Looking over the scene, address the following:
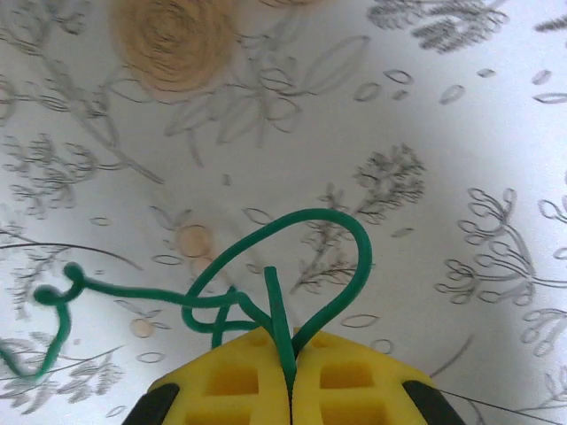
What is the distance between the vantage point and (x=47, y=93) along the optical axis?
112 mm

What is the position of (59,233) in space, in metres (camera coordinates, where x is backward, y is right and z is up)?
(-0.125, -0.082, -0.008)

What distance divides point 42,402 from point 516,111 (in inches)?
8.06

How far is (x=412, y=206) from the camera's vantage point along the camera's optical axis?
97 mm

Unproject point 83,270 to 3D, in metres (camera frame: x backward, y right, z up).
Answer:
(-0.126, -0.074, -0.021)

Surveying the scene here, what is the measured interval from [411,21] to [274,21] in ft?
0.12

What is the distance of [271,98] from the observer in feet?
0.32

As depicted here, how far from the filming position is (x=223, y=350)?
0.251 feet

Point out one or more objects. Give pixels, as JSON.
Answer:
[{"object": "green cable", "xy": [305, 213]}]

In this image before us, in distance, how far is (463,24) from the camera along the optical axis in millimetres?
84

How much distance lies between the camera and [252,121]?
0.10 m

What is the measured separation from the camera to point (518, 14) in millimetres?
82

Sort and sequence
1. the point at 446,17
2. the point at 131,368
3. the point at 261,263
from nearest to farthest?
1. the point at 446,17
2. the point at 261,263
3. the point at 131,368

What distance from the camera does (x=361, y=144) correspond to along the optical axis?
9.6 centimetres

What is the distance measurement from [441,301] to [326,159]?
0.176 ft

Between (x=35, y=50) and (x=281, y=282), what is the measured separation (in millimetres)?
108

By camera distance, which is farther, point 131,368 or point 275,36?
point 131,368

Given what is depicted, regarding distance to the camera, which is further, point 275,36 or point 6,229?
point 6,229
